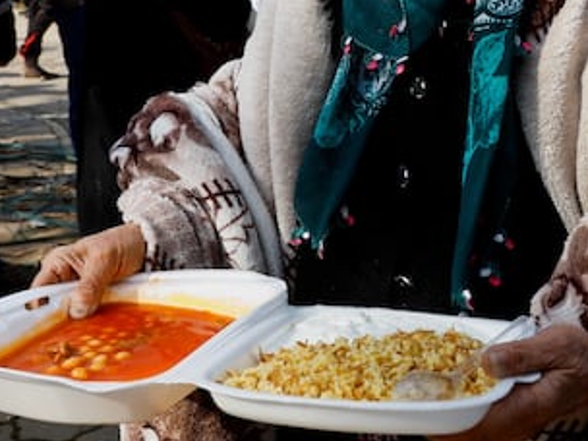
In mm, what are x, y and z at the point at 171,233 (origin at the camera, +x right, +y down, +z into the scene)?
(-174, 16, 1536)

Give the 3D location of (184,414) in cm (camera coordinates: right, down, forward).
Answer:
(-15, 27, 150)

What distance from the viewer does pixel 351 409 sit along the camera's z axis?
3.46ft

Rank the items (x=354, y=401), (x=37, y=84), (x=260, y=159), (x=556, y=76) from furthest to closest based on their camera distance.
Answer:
(x=37, y=84) → (x=260, y=159) → (x=556, y=76) → (x=354, y=401)

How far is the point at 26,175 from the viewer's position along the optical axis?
309 inches

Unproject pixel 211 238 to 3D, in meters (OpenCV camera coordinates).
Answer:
(-0.12, 0.03, 1.58)

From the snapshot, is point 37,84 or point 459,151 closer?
point 459,151

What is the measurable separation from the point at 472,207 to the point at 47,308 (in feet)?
1.96

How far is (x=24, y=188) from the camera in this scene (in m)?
7.51

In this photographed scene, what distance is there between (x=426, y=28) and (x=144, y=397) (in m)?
0.62

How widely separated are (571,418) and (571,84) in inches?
17.2

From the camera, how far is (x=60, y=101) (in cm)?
1072

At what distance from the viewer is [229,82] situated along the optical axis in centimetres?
171

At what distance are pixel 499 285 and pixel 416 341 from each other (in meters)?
0.24

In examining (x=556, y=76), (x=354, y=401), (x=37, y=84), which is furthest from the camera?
(x=37, y=84)

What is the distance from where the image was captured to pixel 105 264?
149cm

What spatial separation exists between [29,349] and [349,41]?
1.96 feet

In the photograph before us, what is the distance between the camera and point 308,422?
1085 mm

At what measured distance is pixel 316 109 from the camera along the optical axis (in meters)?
1.52

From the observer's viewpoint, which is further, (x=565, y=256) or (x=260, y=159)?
(x=260, y=159)

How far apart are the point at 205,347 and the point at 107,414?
0.13m

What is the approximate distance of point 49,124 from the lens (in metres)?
9.54
